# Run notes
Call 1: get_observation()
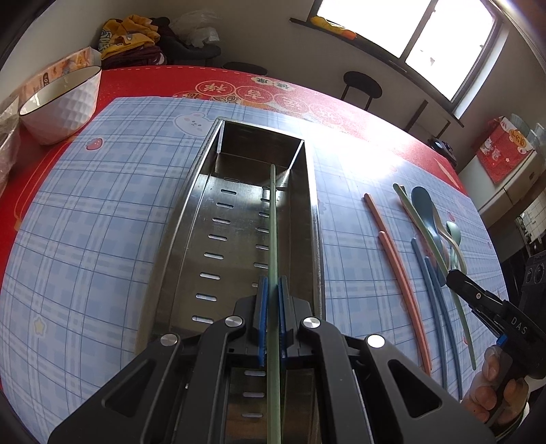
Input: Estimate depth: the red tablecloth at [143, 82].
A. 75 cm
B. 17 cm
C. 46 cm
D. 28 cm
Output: D
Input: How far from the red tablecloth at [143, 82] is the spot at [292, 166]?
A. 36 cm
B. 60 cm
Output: A
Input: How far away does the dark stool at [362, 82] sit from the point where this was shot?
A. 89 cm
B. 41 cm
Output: A
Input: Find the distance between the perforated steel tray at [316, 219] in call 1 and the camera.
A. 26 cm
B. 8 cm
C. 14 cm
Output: C
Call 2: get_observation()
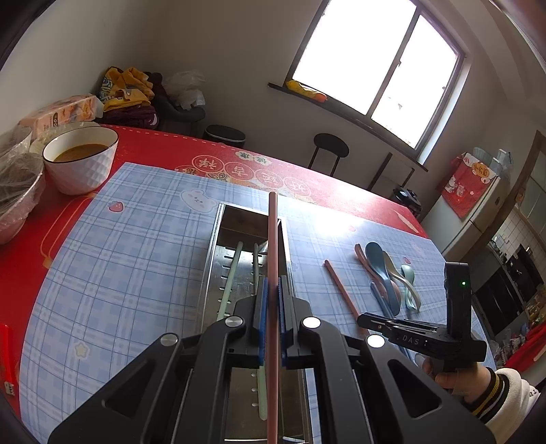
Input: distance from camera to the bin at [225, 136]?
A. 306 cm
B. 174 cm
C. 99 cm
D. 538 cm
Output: C
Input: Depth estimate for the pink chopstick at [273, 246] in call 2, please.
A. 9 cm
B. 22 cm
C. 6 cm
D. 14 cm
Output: D
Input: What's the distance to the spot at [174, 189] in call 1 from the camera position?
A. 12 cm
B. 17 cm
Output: B
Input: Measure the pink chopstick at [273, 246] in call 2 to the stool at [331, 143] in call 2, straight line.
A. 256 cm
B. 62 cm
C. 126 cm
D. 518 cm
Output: C
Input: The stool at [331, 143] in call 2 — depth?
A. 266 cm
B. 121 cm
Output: B
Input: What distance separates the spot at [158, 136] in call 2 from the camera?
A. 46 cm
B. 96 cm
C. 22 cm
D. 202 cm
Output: A
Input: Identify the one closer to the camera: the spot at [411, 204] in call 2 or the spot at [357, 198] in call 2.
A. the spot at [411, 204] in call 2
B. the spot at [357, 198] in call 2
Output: B
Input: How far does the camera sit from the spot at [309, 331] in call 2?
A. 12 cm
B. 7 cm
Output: B
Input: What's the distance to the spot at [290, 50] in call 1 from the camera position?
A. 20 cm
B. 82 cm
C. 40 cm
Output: B
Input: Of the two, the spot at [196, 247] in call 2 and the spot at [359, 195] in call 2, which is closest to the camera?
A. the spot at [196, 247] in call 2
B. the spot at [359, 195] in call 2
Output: A
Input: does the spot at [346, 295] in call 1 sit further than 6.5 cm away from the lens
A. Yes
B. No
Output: A
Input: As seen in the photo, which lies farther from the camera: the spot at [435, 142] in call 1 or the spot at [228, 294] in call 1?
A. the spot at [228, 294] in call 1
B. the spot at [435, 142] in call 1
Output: B
